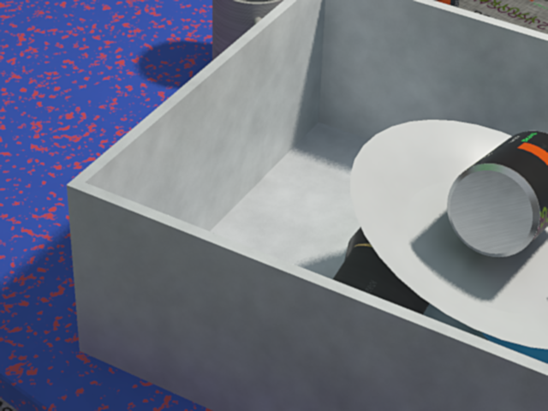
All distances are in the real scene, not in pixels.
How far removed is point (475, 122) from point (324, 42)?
165 millimetres

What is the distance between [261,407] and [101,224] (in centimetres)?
18.4

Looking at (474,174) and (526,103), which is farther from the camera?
(526,103)

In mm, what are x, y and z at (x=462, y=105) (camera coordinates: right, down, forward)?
(176, -93, 1317)

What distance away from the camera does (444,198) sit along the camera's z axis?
3.787ft

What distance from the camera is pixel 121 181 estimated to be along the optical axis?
1102mm

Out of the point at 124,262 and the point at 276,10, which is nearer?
the point at 124,262

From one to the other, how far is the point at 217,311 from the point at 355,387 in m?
0.118

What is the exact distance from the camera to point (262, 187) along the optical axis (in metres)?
1.331

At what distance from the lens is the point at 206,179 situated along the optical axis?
1235 millimetres

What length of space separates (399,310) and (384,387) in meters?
0.070

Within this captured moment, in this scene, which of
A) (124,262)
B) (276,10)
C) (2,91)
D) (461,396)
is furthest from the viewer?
(2,91)

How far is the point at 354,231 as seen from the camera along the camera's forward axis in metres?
1.282

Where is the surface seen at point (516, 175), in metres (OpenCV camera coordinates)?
(0.181, -0.023, 1.051)

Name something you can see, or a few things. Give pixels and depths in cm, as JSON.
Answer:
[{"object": "can", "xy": [503, 197], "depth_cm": 105.8}]

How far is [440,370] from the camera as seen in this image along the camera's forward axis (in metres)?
0.953

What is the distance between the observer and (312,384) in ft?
3.374

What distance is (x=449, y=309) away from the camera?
3.372 feet
